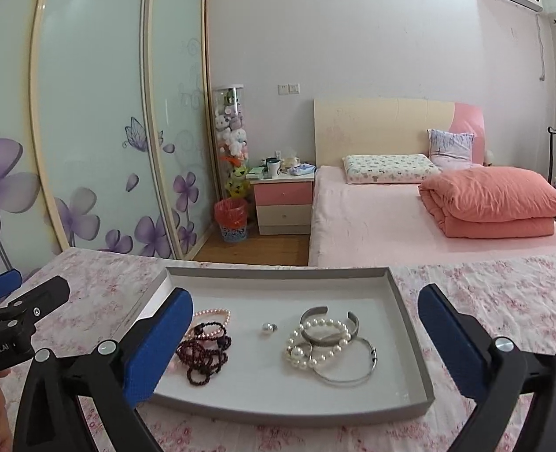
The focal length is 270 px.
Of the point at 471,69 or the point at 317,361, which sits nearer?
the point at 317,361

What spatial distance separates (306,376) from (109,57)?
4.885 ft

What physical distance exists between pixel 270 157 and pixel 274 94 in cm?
52.6

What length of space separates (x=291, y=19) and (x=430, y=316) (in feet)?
7.723

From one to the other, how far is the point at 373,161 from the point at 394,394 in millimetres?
1811

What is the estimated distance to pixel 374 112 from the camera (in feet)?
6.189

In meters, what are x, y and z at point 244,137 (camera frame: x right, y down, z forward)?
(-0.278, -0.697, 2.066)

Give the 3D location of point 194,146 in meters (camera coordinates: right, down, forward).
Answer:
(-0.646, -0.596, 1.954)

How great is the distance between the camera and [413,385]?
20.2 cm

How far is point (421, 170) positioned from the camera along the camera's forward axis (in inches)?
62.63

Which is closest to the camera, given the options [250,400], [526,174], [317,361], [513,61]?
[250,400]

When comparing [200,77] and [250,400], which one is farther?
[200,77]

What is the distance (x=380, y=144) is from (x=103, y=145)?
190.2cm

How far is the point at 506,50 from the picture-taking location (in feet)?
4.600

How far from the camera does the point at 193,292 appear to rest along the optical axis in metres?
0.381

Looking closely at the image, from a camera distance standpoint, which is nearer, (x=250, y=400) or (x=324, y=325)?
(x=250, y=400)

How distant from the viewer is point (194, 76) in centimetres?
182.3

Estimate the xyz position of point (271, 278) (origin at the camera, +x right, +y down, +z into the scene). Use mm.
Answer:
(-9, 72, 370)

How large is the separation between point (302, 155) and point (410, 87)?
1.083 m

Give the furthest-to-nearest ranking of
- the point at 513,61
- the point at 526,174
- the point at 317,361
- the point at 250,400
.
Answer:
the point at 513,61, the point at 526,174, the point at 317,361, the point at 250,400

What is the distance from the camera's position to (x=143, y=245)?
55.54 inches

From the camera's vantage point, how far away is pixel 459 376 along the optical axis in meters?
0.062

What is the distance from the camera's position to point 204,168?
211.5 cm
